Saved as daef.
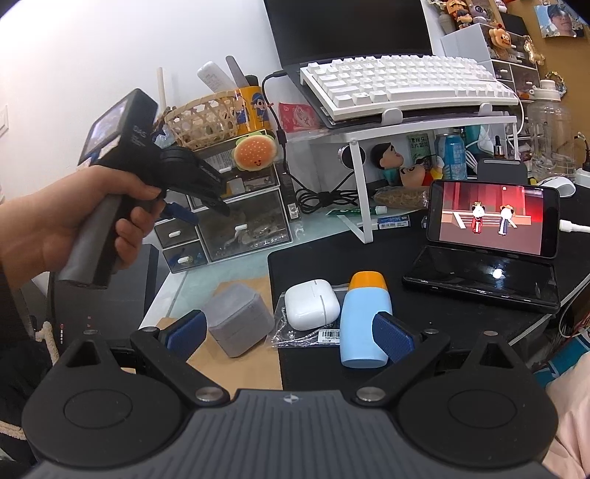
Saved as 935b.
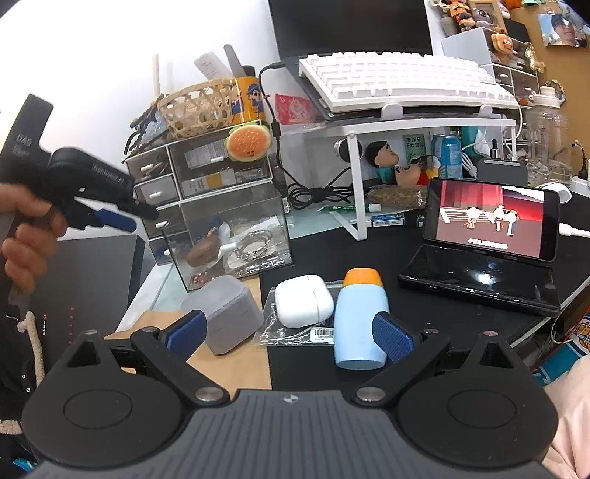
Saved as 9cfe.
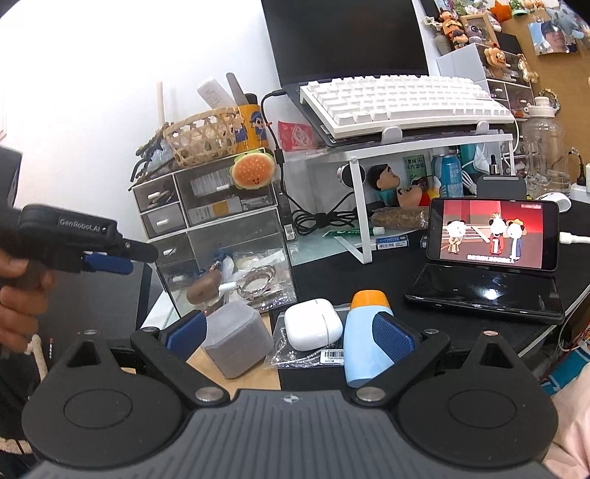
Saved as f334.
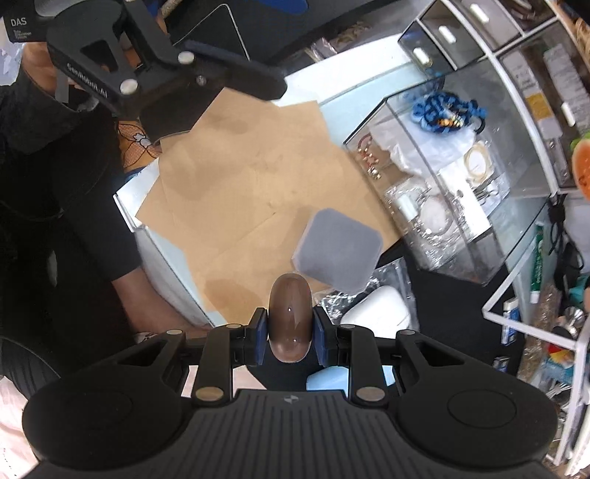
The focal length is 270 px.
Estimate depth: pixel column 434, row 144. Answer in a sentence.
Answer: Seen from the camera, pixel column 434, row 144 lies at a depth of 20.3 centimeters.
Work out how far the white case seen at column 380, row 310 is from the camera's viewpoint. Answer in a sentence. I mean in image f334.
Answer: The white case seen at column 380, row 310 lies at roughly 19.8 centimeters from the camera.
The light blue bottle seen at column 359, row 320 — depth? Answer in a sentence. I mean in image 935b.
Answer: The camera's distance to the light blue bottle seen at column 359, row 320 comes out to 17.7 centimeters.
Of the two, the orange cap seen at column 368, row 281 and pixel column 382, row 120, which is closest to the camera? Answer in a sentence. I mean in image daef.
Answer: Comparing how far the orange cap seen at column 368, row 281 and pixel column 382, row 120 are from the camera, the nearer is the orange cap seen at column 368, row 281.
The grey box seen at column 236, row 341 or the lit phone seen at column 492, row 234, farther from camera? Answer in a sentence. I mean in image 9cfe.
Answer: Seen from the camera, of the grey box seen at column 236, row 341 and the lit phone seen at column 492, row 234 the further one is the lit phone.
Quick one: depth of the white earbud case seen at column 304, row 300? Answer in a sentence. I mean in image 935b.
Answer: The range from the camera to the white earbud case seen at column 304, row 300 is 20.5 centimeters.
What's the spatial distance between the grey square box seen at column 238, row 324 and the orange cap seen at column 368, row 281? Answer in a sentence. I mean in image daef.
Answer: Going straight from the grey square box seen at column 238, row 324 to the orange cap seen at column 368, row 281 covers 11.5 centimeters.
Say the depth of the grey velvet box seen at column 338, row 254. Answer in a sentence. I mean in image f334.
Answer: The grey velvet box seen at column 338, row 254 lies at roughly 17.8 centimeters from the camera.
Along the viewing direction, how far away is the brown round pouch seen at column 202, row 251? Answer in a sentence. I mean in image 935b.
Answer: The camera's distance to the brown round pouch seen at column 202, row 251 comes out to 29.6 centimeters.
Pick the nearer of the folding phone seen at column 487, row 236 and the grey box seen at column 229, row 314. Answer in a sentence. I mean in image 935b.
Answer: Of the two, the folding phone seen at column 487, row 236 and the grey box seen at column 229, row 314, the one nearest the camera is the grey box.
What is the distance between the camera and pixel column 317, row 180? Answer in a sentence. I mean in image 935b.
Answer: The camera is separated from pixel column 317, row 180 by 54.7 centimeters.
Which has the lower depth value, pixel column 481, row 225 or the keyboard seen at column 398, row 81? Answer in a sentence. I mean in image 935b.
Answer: Of pixel column 481, row 225 and the keyboard seen at column 398, row 81, the shallower in depth is pixel column 481, row 225.
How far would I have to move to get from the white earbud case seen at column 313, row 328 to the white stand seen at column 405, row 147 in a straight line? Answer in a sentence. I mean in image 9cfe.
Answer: From the white earbud case seen at column 313, row 328 to the white stand seen at column 405, row 147 it is 24.5 centimeters.
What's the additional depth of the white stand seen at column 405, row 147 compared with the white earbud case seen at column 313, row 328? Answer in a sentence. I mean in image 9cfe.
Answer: Measured from the camera, the white stand seen at column 405, row 147 sits behind the white earbud case seen at column 313, row 328 by 10.0 centimeters.
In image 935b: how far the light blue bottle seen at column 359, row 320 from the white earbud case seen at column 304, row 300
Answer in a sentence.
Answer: In the real scene, the light blue bottle seen at column 359, row 320 and the white earbud case seen at column 304, row 300 are separated by 4.7 centimeters, point to point.
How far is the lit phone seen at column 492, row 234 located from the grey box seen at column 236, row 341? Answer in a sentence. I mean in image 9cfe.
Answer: The grey box seen at column 236, row 341 lies at a distance from the lit phone seen at column 492, row 234 of about 26.7 centimeters.
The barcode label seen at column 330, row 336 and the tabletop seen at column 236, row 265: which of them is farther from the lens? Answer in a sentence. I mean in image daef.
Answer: Comparing the tabletop seen at column 236, row 265 and the barcode label seen at column 330, row 336, the more distant object is the tabletop.
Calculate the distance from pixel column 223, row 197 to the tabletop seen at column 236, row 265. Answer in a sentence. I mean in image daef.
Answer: The distance separating pixel column 223, row 197 and the tabletop seen at column 236, row 265 is roughly 10.5 centimeters.
